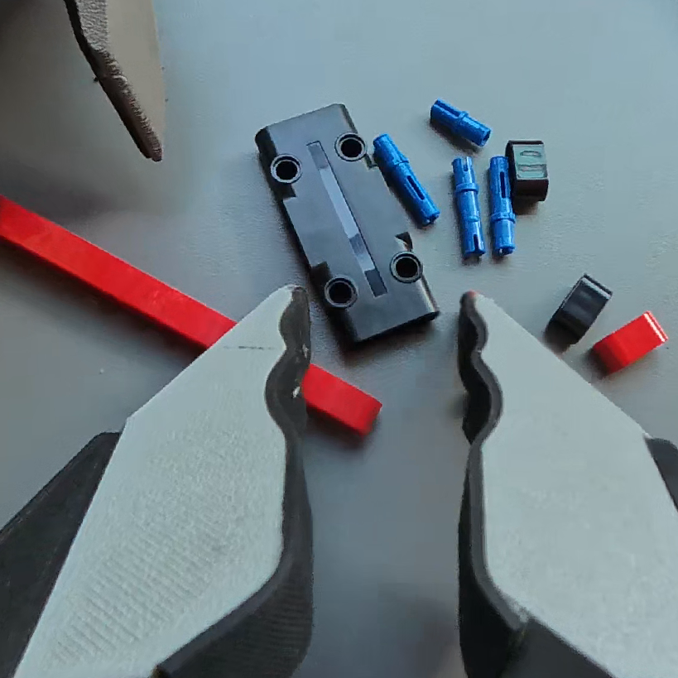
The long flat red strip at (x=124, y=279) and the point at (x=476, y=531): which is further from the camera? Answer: The long flat red strip at (x=124, y=279).
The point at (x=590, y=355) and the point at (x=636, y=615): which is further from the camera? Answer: The point at (x=590, y=355).
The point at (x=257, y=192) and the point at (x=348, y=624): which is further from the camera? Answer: The point at (x=257, y=192).
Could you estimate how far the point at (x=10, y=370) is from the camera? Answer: 15.1 centimeters, roughly.
